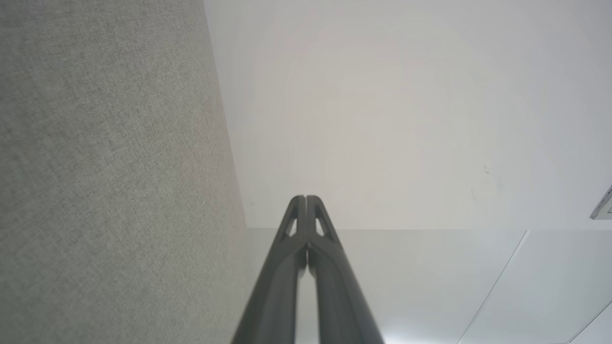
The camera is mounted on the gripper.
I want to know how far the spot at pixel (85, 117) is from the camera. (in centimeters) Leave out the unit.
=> 14.0
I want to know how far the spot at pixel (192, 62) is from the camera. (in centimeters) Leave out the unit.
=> 26.4
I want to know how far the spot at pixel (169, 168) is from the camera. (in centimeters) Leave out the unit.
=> 22.1
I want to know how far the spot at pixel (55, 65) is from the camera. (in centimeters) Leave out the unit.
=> 12.2
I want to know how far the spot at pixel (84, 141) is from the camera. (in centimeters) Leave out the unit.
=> 14.0
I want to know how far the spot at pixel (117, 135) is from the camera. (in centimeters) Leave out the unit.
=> 16.3
